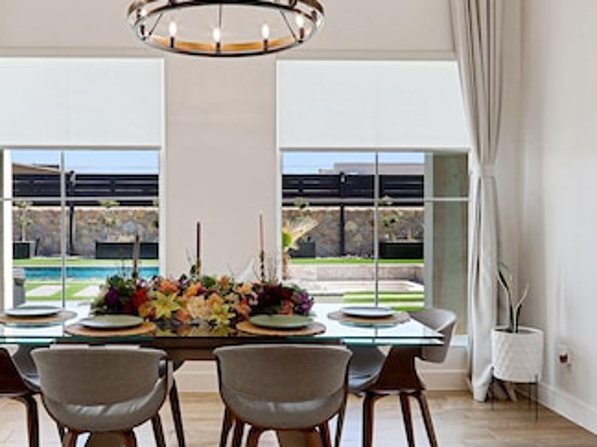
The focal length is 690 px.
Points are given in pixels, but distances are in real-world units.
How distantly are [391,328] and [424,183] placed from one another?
235cm

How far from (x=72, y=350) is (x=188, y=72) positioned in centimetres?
287

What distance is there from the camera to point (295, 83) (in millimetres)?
5226

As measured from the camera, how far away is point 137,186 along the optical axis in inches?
202

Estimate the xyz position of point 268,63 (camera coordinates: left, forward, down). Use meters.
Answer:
(0.23, 5.08, -1.19)

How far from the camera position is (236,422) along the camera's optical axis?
3.16m

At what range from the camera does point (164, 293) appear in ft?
10.6

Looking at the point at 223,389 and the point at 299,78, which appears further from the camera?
the point at 299,78

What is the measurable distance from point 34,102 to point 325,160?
224 centimetres

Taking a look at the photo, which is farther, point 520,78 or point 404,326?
point 520,78

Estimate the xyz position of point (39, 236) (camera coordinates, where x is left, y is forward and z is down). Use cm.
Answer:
(196, 504, 10)

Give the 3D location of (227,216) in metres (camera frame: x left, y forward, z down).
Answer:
(0.53, 5.06, -0.05)

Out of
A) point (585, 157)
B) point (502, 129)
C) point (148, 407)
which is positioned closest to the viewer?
point (148, 407)

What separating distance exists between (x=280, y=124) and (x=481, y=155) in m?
1.47

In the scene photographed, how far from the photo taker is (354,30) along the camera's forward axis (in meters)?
5.13

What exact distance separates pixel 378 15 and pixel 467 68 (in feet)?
2.46

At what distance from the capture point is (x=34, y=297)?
5.13 metres

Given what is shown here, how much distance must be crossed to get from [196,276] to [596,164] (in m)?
2.53

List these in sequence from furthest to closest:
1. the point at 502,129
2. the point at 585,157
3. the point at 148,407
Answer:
1. the point at 502,129
2. the point at 585,157
3. the point at 148,407

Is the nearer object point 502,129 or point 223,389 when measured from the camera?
point 223,389

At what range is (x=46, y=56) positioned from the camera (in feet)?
15.9

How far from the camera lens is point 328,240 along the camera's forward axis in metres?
5.43

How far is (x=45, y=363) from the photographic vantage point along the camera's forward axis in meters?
2.67
